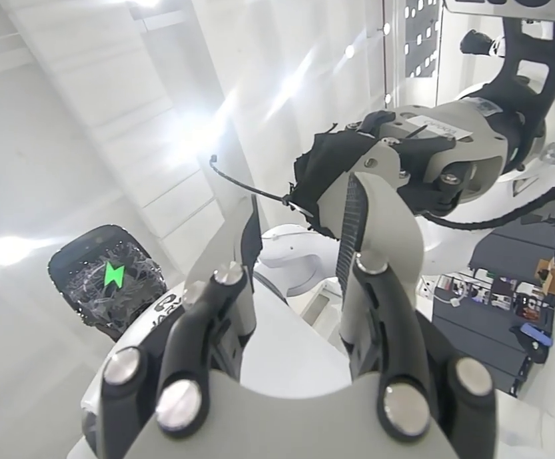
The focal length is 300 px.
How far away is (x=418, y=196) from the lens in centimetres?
15.6

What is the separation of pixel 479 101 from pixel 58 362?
15.964 ft

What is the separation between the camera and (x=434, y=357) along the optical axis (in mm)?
69

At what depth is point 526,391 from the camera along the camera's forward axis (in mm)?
3700

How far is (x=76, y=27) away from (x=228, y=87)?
2017 mm

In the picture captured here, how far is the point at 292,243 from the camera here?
0.571 m

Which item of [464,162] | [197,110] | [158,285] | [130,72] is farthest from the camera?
[197,110]

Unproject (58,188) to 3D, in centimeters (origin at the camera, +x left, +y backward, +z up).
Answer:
(250.6, -355.0, 50.4)

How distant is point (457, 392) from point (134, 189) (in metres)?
4.543

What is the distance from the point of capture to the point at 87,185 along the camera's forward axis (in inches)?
147.40

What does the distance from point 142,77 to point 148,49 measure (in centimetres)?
41.8

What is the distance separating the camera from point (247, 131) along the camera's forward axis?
505.4cm

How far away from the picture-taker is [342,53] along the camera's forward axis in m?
5.913

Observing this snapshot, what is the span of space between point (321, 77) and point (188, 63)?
2.843 m

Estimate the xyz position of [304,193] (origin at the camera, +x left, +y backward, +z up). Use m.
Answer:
(-0.015, -0.151, 0.020)

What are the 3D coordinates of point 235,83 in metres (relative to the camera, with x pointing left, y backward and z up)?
(0.677, -4.664, 2.415)

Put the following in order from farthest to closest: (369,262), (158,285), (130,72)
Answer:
(130,72), (158,285), (369,262)

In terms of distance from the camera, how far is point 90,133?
3580mm

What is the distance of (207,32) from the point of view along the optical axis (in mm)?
4163

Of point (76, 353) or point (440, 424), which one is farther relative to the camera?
point (76, 353)

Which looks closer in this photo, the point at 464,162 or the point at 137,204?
the point at 464,162

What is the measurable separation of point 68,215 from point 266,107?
337.4cm

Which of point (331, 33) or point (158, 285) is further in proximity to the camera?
point (331, 33)
